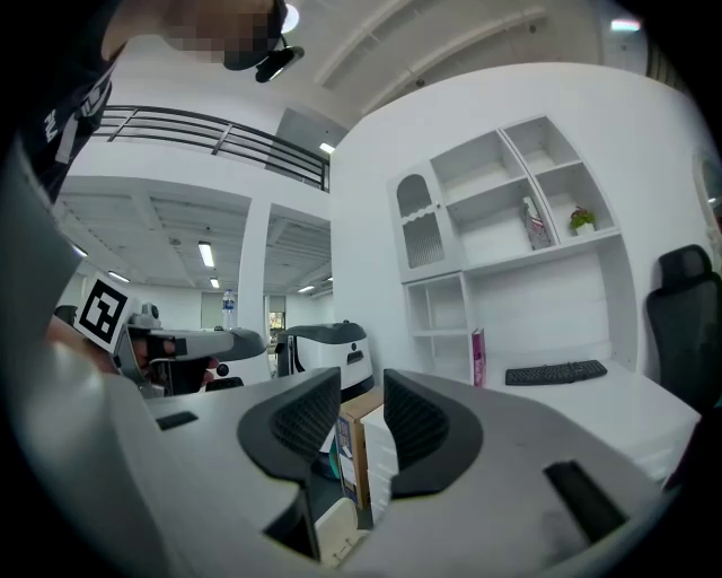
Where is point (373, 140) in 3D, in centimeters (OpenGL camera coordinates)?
(15.3, 168.2, -164.4)

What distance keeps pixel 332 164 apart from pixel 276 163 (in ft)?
2.846

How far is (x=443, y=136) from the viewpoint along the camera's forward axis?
1017 millimetres

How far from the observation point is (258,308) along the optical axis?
4.650 ft

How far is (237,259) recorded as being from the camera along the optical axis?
3.485 m

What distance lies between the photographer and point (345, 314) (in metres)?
1.762

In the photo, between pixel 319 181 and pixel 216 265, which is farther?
pixel 216 265

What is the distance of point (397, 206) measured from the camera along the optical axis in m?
0.908

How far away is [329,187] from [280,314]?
19.640ft

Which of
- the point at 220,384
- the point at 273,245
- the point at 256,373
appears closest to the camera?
the point at 220,384

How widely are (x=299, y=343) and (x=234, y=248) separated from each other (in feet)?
10.326

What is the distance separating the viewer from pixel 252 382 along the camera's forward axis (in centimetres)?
64.6

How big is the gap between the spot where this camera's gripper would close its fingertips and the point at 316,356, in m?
1.026

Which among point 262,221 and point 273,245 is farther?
point 273,245

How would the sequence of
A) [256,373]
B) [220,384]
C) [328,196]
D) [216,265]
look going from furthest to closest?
1. [216,265]
2. [328,196]
3. [256,373]
4. [220,384]

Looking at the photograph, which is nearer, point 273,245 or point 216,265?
point 273,245

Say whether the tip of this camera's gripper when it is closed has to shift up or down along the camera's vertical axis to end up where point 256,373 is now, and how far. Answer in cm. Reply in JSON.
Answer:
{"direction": "down", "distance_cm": 37.4}

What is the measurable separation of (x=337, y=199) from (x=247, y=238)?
1.225m

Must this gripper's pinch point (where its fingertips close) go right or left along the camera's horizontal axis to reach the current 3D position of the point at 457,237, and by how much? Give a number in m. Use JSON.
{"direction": "right", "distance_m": 0.473}

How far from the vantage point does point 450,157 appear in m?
0.757

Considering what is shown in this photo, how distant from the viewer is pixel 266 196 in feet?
5.337

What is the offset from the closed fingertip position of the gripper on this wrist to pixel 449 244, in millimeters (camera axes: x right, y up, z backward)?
(400, 228, -588)

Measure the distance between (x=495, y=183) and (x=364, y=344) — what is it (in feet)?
4.526

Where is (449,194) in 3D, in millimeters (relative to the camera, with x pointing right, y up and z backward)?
(576, 580, -959)

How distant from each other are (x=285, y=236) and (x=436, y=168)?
2710mm

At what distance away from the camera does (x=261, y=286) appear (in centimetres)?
146.8

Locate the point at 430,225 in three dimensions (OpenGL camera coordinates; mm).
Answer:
(337, 284, -767)
